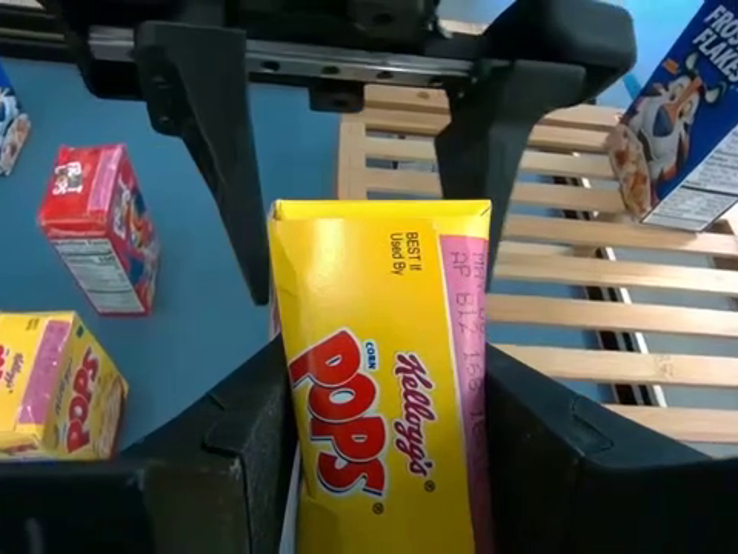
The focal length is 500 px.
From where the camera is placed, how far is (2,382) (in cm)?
23.5

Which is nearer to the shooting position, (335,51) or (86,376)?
(335,51)

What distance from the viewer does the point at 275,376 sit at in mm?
83

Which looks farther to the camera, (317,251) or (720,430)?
(720,430)

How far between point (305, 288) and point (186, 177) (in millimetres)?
446

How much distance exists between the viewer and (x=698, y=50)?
0.259 m

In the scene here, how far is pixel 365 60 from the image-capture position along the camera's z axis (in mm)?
163

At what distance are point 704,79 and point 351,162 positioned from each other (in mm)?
182

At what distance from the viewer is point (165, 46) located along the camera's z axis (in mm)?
124

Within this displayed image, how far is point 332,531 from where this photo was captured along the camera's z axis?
0.082 m

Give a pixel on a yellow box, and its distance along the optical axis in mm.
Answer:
(383, 370), 81 mm

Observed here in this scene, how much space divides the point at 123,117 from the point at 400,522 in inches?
21.52

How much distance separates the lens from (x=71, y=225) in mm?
297

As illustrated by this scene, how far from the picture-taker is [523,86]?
15.8 cm

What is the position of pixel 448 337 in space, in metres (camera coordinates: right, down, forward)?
(0.013, 0.010, 0.082)

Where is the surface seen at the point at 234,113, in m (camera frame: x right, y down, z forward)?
(-0.037, -0.045, 0.135)

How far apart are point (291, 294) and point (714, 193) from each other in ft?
0.905

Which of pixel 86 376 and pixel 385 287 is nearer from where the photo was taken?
pixel 385 287
